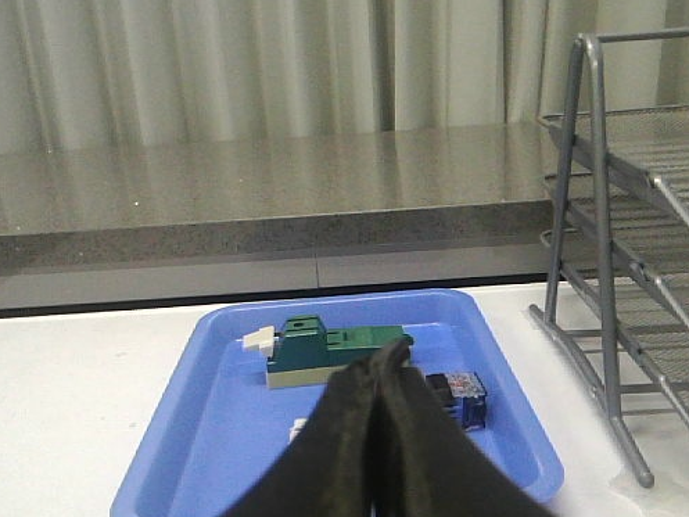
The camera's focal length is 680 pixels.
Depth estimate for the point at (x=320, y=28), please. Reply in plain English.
1226 mm or so.

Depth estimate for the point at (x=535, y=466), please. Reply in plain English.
400 mm or so.

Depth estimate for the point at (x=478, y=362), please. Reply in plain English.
544 mm or so.

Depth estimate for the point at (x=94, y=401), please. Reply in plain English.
580 mm or so.

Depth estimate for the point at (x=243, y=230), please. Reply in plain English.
734 mm or so.

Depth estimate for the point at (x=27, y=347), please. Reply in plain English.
692 mm or so.

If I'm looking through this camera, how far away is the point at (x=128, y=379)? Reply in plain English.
Roughly 612 mm.

